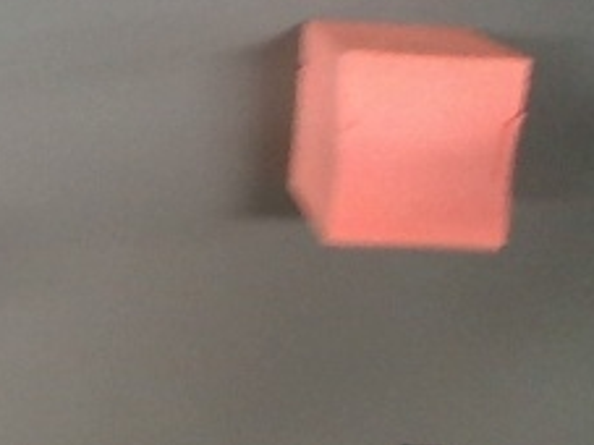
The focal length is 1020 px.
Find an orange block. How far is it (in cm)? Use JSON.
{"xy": [406, 108], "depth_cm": 31.0}
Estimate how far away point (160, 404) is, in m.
0.40
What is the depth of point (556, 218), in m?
0.38
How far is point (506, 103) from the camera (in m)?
0.31
